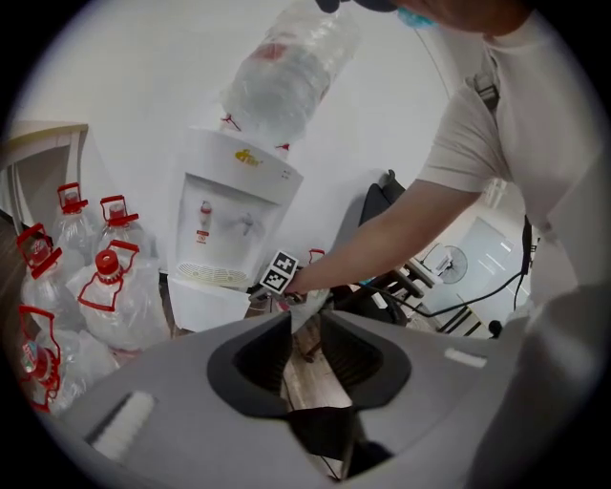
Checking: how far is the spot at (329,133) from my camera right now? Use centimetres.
approx. 55.1 cm

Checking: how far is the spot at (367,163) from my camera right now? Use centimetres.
approx. 70.3 cm

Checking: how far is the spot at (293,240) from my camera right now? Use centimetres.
approx. 82.3 cm

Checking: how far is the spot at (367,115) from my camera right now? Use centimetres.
approx. 54.1 cm

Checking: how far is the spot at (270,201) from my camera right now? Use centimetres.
approx. 36.3 cm

